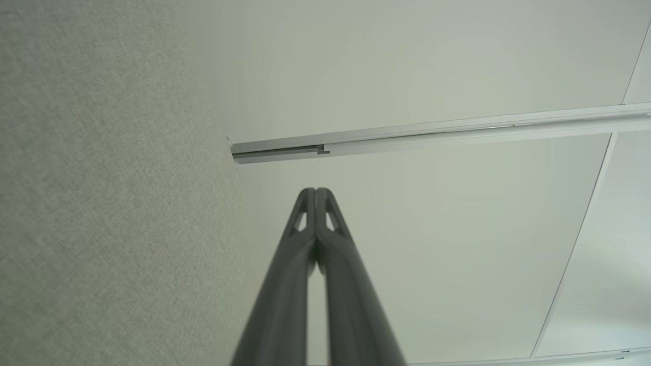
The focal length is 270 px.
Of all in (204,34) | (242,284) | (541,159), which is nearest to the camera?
(242,284)

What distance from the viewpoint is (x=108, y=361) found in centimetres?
16.2

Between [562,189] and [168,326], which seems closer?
[168,326]

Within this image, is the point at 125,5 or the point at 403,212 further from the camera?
the point at 403,212

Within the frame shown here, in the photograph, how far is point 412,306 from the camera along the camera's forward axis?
0.968 meters

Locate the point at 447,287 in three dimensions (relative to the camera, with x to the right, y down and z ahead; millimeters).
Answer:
(413, 354, 916)

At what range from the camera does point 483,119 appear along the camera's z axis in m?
0.656

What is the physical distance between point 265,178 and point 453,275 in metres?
0.688

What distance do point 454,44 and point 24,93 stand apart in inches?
27.17

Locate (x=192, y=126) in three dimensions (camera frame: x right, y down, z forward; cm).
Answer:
(-14.5, -6.1, 28.6)

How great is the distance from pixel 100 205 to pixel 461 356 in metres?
1.354

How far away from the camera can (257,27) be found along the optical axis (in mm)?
583

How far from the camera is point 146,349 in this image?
19.3 cm

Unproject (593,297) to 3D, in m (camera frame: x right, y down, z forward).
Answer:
(0.899, 0.387, 0.872)

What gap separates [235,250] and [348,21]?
0.521 meters

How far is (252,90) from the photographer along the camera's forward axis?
648 millimetres

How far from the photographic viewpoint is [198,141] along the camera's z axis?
0.296 metres

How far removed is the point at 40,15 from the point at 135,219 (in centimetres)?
13.7

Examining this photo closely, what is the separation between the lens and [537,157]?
699 millimetres

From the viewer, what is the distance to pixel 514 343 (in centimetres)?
103.8

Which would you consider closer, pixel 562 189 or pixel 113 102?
pixel 113 102

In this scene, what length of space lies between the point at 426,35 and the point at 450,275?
0.729 metres

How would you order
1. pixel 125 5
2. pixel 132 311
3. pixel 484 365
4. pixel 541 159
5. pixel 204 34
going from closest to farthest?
1. pixel 132 311
2. pixel 125 5
3. pixel 204 34
4. pixel 541 159
5. pixel 484 365
